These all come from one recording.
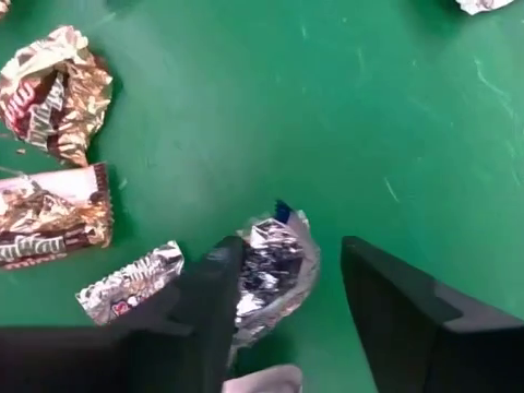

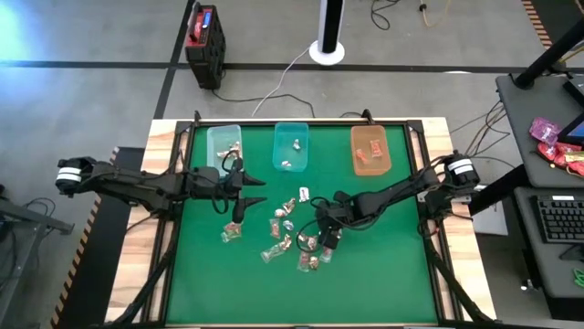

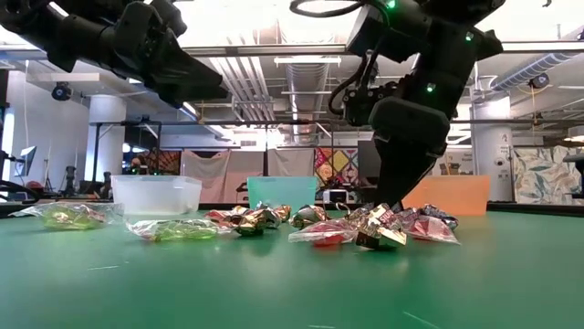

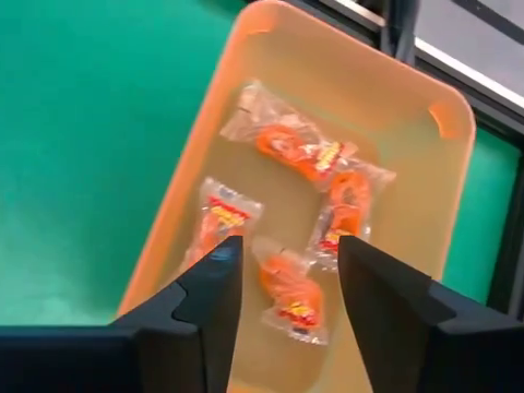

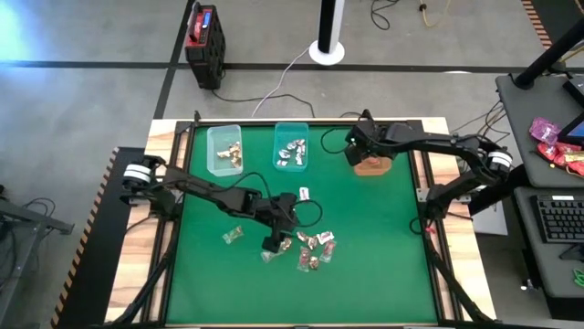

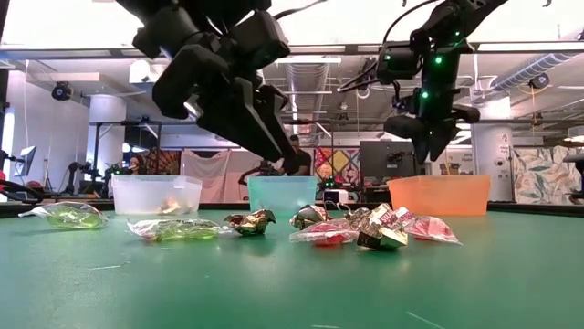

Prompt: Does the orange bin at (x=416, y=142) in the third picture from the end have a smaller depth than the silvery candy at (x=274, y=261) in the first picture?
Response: Nope.

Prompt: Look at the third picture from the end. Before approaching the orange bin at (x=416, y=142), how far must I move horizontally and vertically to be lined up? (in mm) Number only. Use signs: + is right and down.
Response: (78, -12)

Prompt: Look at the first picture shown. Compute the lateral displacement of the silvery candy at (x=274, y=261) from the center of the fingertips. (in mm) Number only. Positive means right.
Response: -8

